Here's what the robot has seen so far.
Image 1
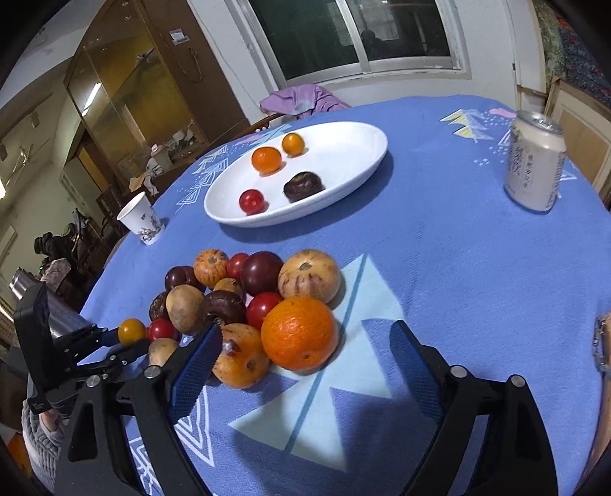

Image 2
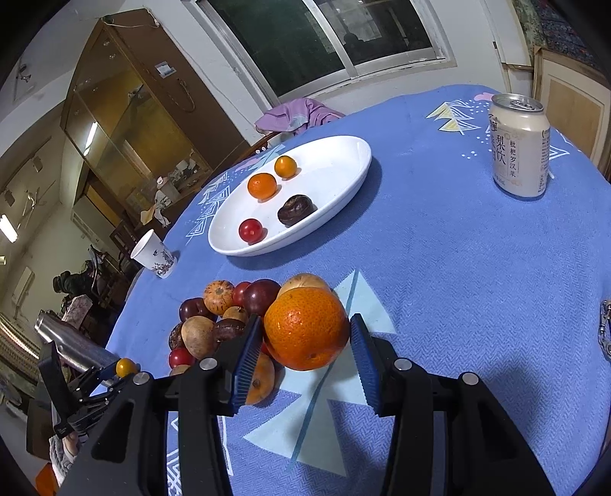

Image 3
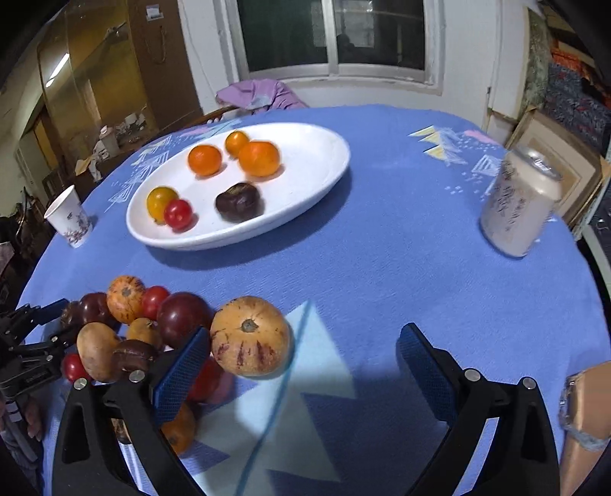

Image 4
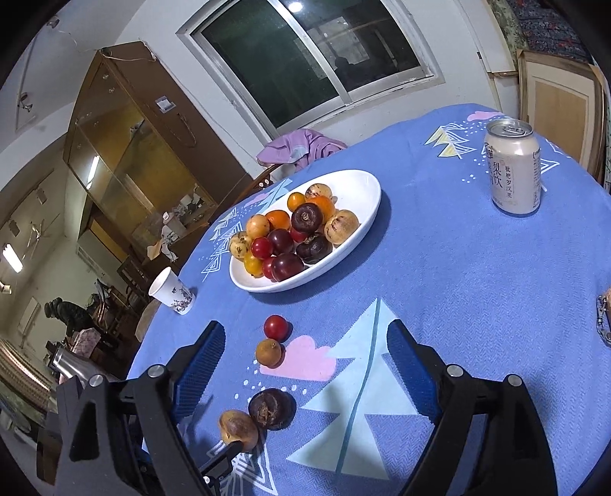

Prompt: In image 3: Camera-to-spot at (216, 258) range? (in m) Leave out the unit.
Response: 0.189

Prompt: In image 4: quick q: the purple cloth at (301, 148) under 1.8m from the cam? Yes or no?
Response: Yes.

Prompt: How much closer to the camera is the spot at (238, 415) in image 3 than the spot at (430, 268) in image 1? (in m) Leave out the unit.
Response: 0.052

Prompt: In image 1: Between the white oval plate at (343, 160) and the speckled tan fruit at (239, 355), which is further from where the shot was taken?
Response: white oval plate

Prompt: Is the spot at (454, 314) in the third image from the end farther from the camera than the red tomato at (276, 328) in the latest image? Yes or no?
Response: No.

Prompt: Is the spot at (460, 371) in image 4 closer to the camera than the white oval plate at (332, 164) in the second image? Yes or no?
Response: Yes.

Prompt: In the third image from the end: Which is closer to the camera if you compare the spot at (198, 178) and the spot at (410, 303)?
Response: spot at (410, 303)

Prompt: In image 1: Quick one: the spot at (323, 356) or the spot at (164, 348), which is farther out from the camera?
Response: spot at (164, 348)

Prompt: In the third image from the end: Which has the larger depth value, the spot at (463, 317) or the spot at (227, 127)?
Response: spot at (227, 127)

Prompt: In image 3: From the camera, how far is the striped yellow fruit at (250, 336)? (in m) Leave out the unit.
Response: 0.112

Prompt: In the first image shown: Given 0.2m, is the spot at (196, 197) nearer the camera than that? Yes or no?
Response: No.

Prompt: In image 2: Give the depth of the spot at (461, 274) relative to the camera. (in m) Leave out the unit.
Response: 0.149

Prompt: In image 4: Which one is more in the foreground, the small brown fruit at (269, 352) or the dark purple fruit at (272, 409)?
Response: dark purple fruit

